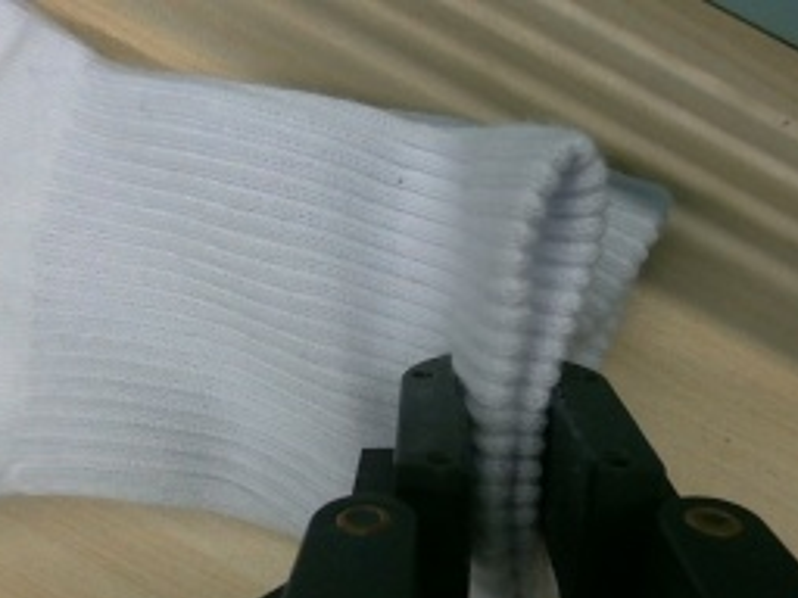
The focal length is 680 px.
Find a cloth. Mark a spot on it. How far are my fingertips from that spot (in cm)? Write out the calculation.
Where the fingertips would meet: at (491, 412), depth ≈ 11.2 cm
Cloth: at (129, 269), depth ≈ 10.1 cm
Ahead = object depth - fingertip depth = 10.1 - 11.2 = -1.1 cm
Right of the fingertips ≈ -5.5 cm
Down from the fingertips ≈ -2.2 cm
Straight-line distance = sqrt(ahead^2 + right^2 + down^2) = sqrt((-1.1)^2 + (-5.5)^2 + (-2.2)^2) = 6.0 cm
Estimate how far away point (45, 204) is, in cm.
10.1
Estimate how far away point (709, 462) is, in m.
0.121
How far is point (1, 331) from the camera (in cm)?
10.3
